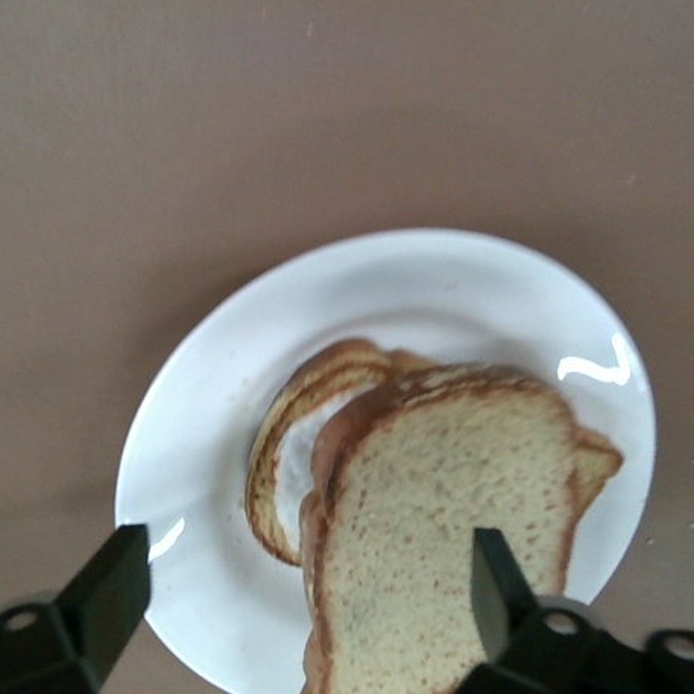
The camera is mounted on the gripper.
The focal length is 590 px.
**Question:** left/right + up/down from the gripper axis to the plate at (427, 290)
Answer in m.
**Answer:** right 0.038 meters, up 0.068 meters

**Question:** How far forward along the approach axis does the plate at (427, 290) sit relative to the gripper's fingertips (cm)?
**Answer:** ~6.3 centimeters

